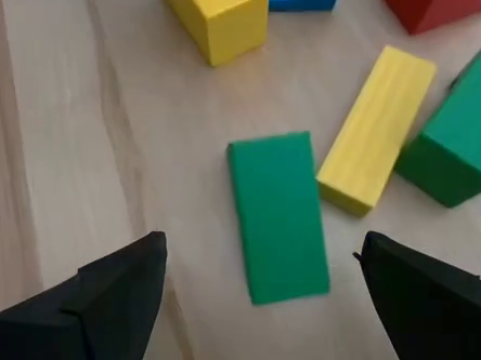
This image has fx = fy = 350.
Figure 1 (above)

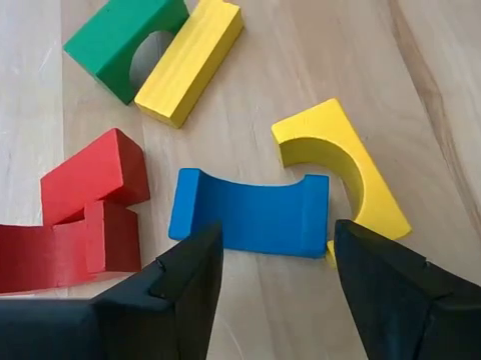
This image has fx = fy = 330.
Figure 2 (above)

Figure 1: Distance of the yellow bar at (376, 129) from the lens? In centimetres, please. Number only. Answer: 14.0
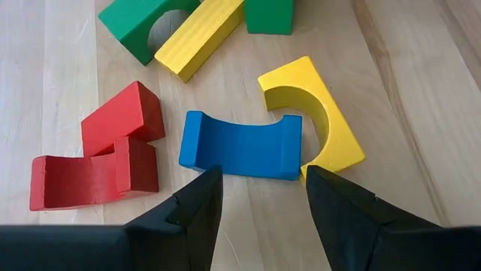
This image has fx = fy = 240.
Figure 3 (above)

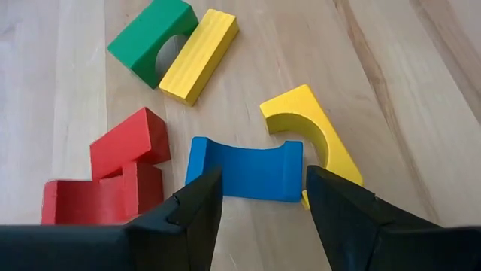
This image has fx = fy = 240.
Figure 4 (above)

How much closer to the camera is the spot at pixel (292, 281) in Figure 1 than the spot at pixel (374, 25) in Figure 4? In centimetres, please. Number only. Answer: 4.1
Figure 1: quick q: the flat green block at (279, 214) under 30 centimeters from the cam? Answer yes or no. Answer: yes
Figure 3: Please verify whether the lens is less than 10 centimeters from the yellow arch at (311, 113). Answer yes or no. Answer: no
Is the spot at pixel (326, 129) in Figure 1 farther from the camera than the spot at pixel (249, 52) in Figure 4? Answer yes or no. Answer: no
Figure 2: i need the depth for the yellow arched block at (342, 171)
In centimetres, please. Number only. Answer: 14.1
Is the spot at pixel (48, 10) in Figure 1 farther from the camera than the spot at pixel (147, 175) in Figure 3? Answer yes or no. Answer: yes
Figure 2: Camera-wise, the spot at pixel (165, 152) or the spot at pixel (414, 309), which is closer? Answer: spot at pixel (414, 309)
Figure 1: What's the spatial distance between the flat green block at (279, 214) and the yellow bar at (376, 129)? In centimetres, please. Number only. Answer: 5.3
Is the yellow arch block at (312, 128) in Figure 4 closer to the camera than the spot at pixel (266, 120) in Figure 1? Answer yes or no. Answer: yes
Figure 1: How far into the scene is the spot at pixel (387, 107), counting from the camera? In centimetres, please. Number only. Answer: 14.3
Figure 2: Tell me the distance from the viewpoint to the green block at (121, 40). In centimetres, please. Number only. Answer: 16.0
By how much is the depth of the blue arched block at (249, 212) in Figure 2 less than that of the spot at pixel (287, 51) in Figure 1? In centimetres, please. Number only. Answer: 2.9
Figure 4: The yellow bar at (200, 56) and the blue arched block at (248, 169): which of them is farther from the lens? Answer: yellow bar
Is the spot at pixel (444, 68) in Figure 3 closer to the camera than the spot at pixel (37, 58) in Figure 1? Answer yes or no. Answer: yes
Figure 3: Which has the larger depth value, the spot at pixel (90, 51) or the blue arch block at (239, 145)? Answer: spot at pixel (90, 51)
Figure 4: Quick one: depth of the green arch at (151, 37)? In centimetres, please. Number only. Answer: 16.2
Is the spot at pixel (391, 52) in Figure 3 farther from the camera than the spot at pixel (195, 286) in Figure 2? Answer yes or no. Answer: yes
